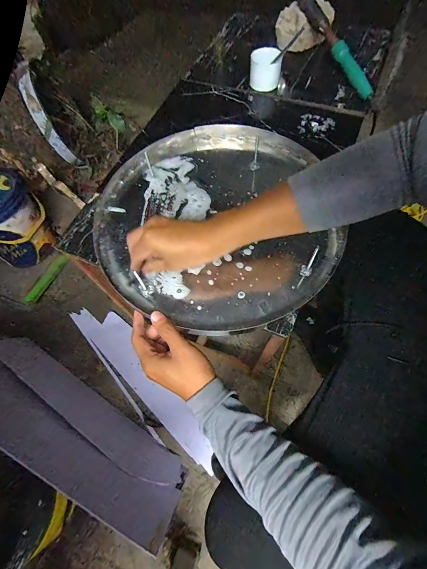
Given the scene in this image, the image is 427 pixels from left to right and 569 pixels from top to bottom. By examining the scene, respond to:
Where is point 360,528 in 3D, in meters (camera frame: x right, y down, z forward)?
(0.140, 0.233, 0.266)

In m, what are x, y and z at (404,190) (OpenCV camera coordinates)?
(0.202, -0.099, 0.294)

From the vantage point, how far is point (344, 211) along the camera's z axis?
33.4 centimetres

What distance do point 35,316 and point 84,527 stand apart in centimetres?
64.8

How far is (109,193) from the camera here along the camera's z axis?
50.9 cm

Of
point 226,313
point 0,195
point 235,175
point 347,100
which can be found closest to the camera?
point 226,313

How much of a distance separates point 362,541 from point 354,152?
39.0 cm

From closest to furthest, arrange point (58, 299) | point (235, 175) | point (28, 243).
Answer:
point (235, 175), point (28, 243), point (58, 299)

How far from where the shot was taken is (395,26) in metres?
0.625

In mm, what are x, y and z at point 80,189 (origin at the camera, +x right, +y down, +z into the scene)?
(-521, -373, 1090)

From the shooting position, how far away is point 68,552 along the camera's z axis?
74.8 centimetres

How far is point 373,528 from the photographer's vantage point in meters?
0.268

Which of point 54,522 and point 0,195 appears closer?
point 54,522

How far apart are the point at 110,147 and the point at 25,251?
596 mm

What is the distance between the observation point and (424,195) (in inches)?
11.32

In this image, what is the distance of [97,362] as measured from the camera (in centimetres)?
99.3

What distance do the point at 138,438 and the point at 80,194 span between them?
2.973ft

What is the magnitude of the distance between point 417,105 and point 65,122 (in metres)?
1.153

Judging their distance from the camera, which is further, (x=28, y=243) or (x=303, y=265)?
(x=28, y=243)

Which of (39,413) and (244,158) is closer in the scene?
(244,158)

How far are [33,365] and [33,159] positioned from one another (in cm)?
70.1

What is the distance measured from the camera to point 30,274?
0.979m

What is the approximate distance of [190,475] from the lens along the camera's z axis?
0.827 m
